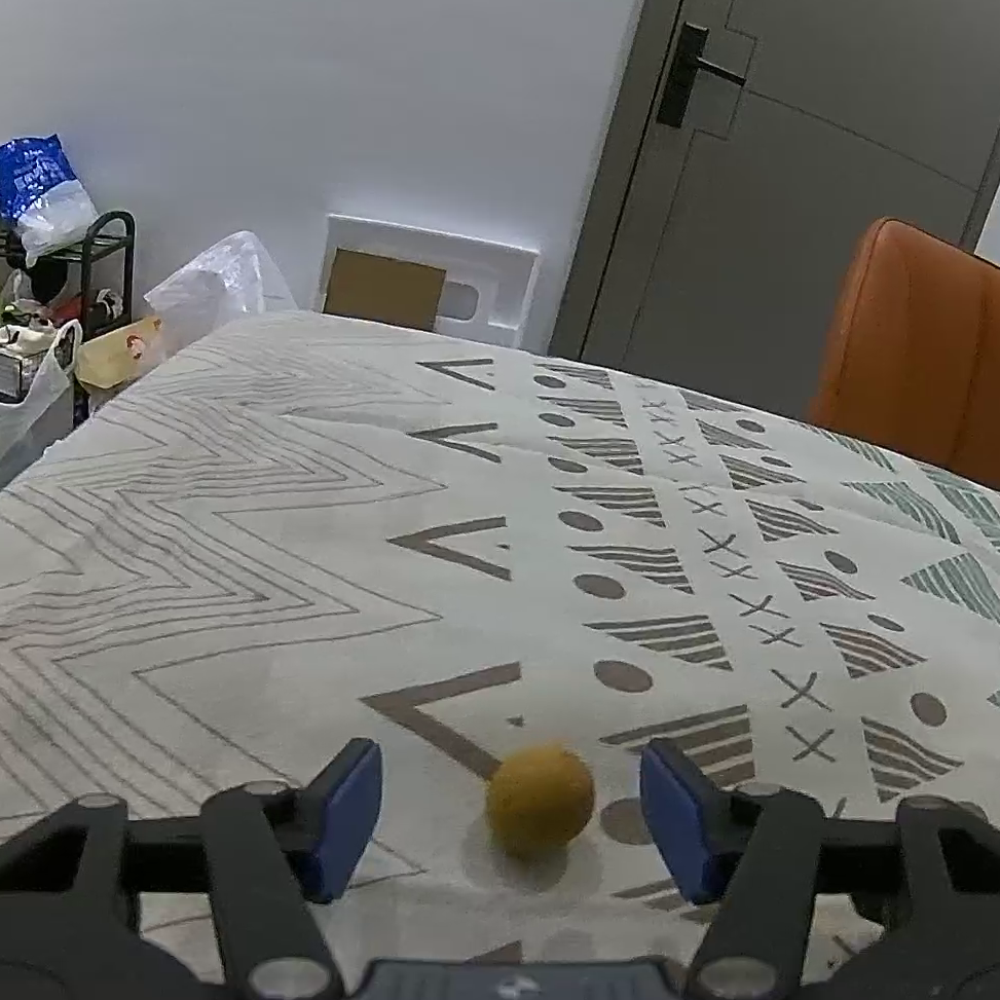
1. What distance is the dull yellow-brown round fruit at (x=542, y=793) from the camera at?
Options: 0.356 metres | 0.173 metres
0.173 metres
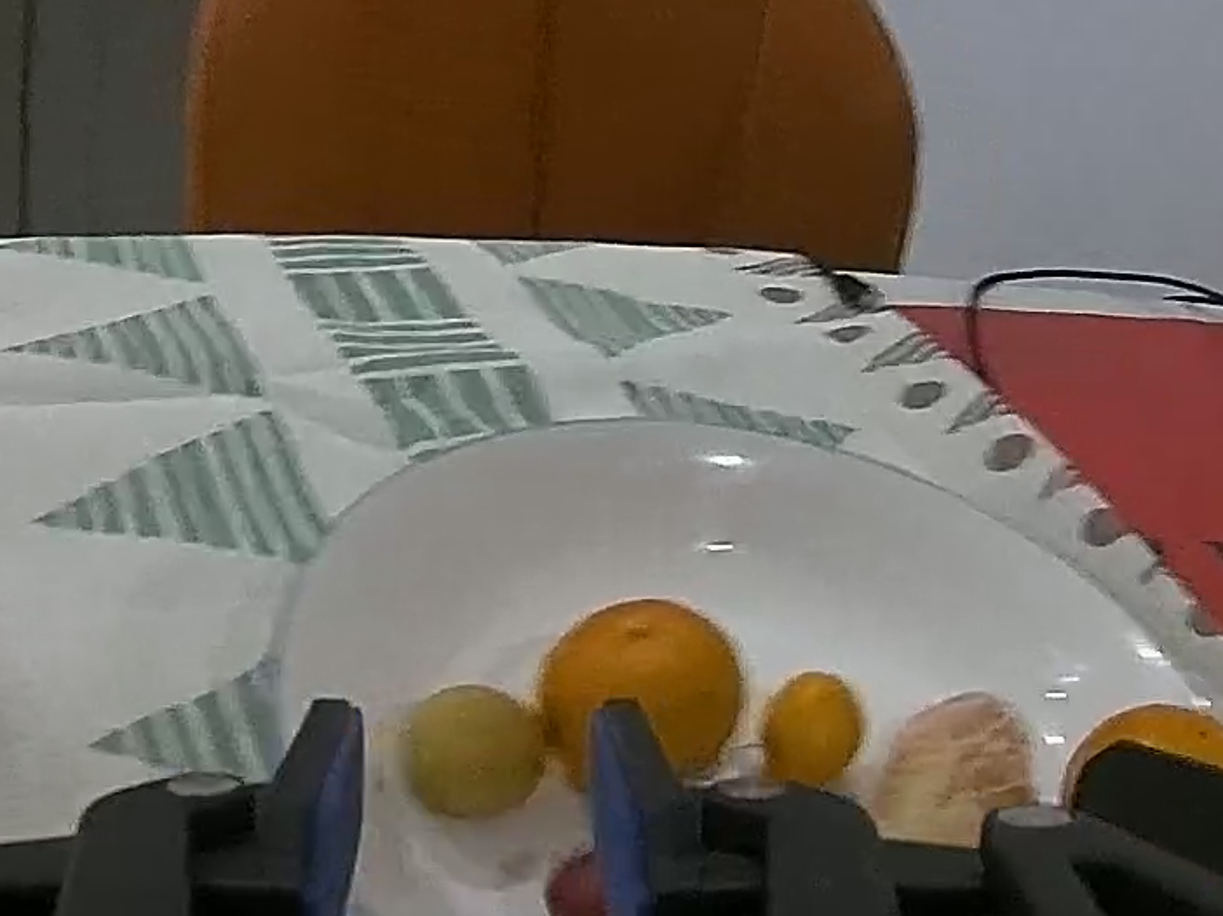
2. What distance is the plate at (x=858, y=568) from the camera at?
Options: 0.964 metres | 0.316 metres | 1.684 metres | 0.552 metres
0.316 metres
